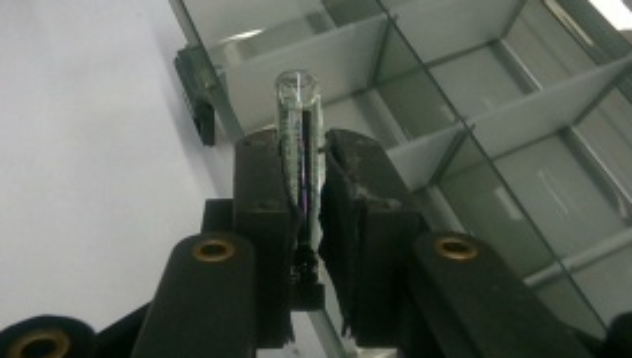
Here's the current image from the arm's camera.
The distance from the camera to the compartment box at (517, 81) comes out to 218 millimeters.
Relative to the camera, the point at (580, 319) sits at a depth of 139 millimeters.
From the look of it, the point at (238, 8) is 205 millimeters from the camera.
